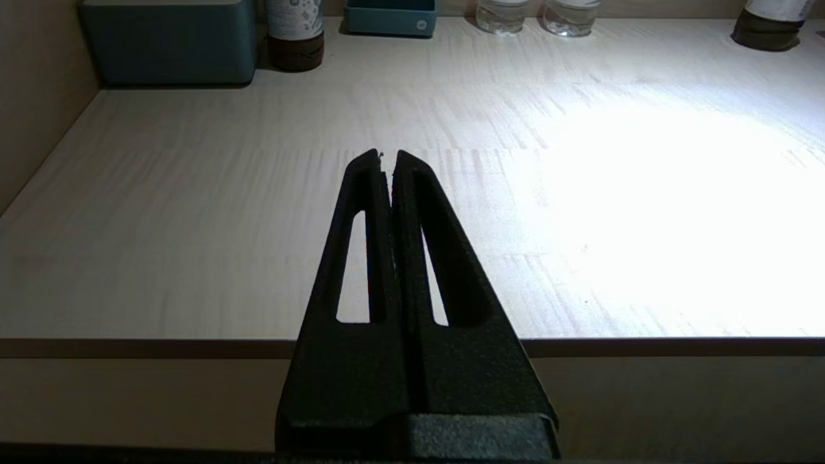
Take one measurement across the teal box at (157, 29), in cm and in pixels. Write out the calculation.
Physical span ≈ 16.9 cm
Edges: (84, 30), (255, 28)
Apparent span = sqrt((255 - 84)^2 + (30 - 28)^2) = 171 px
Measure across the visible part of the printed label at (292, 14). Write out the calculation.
Physical span ≈ 5.8 cm
Edges: (266, 16), (321, 12)
Apparent span = sqrt((321 - 266)^2 + (16 - 12)^2) = 55 px
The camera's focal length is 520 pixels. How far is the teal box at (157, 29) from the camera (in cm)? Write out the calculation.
Depth = focal length * physical span / apparent span = 520 * 16.9 / 171 = 51.4 cm
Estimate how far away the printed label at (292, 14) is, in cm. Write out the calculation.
Depth = focal length * physical span / apparent span = 520 * 5.8 / 55 = 54.8 cm
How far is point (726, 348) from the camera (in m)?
0.32
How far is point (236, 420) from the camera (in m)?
0.37
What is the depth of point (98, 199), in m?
0.41
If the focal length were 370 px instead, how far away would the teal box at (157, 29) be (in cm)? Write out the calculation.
Depth = focal length * physical span / apparent span = 370 * 16.9 / 171 = 36.6 cm
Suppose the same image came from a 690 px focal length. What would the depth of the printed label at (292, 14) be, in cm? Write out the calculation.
Depth = focal length * physical span / apparent span = 690 * 5.8 / 55 = 72.8 cm
